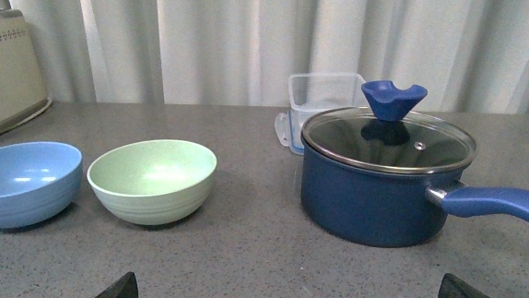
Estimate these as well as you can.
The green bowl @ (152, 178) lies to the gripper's left.
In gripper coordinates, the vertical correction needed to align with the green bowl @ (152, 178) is 133 mm down.
